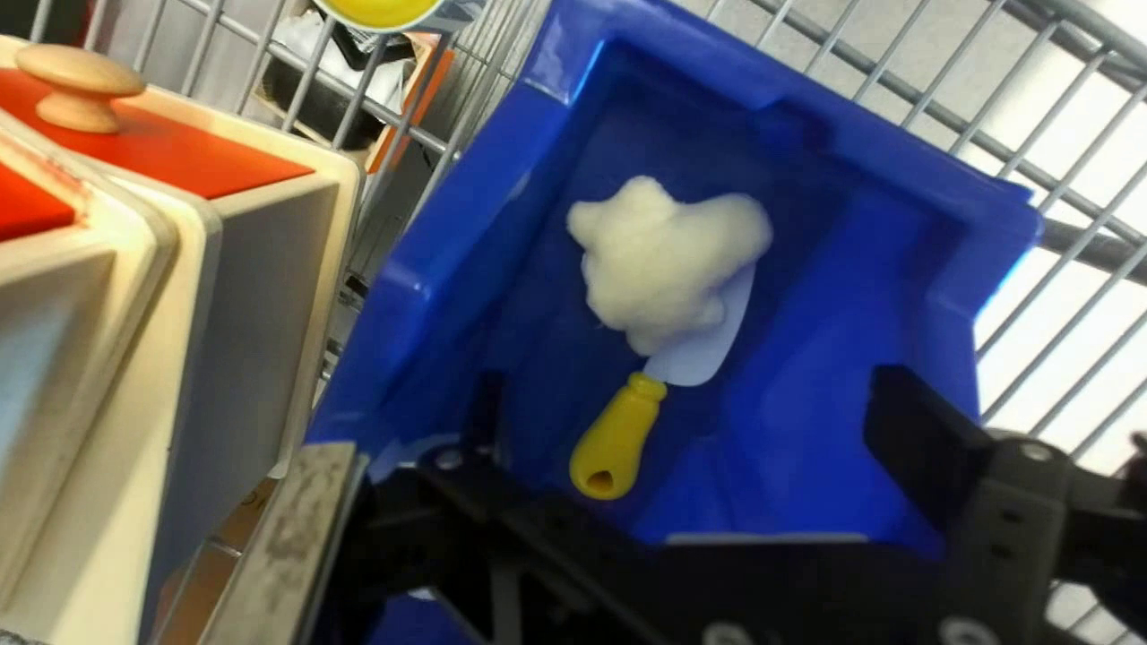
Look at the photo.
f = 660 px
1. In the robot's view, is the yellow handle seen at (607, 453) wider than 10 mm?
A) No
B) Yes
B) Yes
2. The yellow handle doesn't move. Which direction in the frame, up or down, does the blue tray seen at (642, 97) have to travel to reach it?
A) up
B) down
B) down
